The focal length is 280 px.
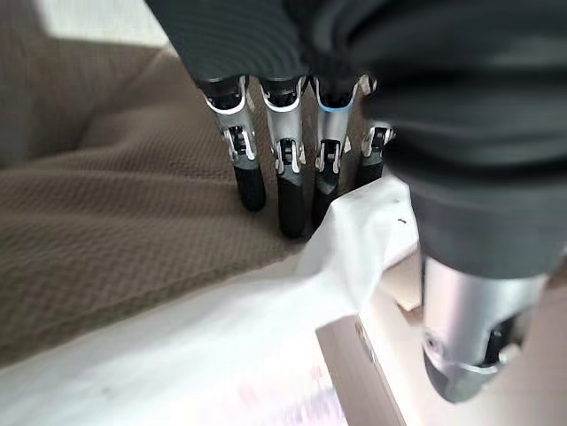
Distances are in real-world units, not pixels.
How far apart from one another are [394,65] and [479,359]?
0.126 m

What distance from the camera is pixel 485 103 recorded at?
0.293 feet

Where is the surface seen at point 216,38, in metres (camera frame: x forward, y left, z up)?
(0.085, 0.022, 0.058)

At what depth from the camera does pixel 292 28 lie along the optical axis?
3.07 inches

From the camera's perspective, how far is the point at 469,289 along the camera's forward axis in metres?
0.104

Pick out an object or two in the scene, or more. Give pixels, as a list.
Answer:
- brown knit blanket [116,231]

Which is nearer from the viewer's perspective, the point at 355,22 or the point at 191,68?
the point at 355,22

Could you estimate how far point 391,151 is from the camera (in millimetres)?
94

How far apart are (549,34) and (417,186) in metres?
0.054

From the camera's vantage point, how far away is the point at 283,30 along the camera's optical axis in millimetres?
79

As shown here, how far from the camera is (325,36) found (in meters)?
0.074

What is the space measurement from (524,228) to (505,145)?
4.0cm

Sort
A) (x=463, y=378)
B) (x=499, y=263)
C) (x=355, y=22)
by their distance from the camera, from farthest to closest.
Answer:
1. (x=463, y=378)
2. (x=499, y=263)
3. (x=355, y=22)

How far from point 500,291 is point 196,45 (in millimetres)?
133

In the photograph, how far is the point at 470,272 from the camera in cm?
9.9

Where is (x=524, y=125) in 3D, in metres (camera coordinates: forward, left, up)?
(0.091, -0.077, 0.034)

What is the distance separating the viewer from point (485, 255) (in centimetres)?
9.3

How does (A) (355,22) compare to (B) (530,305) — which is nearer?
(A) (355,22)
